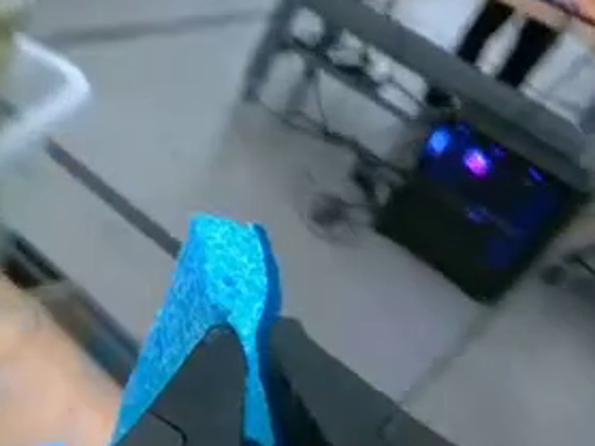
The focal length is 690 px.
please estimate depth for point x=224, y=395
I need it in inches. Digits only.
3.1
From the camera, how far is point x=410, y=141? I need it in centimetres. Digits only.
320.8
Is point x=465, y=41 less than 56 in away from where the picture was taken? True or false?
False
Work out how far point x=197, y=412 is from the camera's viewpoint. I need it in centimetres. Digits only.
7.2
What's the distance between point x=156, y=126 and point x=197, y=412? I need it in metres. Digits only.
2.472
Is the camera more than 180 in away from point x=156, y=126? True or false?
False
